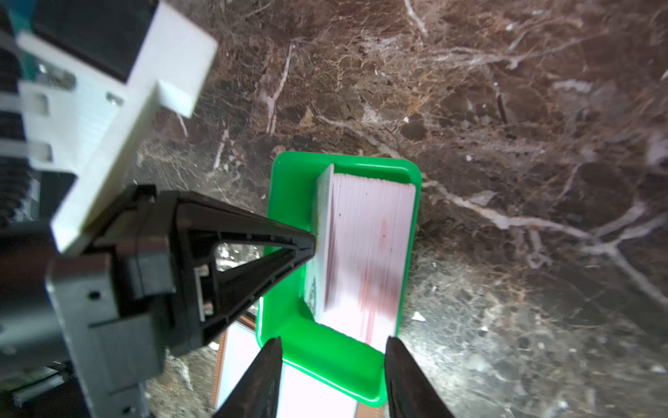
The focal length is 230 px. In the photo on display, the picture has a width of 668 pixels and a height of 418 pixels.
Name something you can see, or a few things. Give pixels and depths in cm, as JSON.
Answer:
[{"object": "credit cards", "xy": [368, 247], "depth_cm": 12.8}]

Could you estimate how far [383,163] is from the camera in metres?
0.12

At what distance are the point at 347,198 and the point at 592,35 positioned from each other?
148mm

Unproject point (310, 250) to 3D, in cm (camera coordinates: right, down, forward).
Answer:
(-1.4, 2.0, 15.2)

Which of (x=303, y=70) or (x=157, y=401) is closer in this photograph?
(x=303, y=70)

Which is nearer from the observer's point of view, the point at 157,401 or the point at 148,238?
the point at 148,238

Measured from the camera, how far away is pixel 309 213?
17.7 cm

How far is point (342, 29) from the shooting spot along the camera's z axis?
6.95 inches

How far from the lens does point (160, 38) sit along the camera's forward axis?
8.2 cm

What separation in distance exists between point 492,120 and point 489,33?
48 mm

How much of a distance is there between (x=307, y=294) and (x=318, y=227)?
48mm

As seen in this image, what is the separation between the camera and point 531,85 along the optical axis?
0.13 m

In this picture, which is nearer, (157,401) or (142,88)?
(142,88)

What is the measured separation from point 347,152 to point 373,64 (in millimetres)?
60

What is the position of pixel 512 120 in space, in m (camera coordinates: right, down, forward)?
(0.105, -0.053, 0.136)

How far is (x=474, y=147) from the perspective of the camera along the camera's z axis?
0.472 ft

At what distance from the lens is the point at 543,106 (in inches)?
5.10

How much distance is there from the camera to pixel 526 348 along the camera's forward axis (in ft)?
0.45
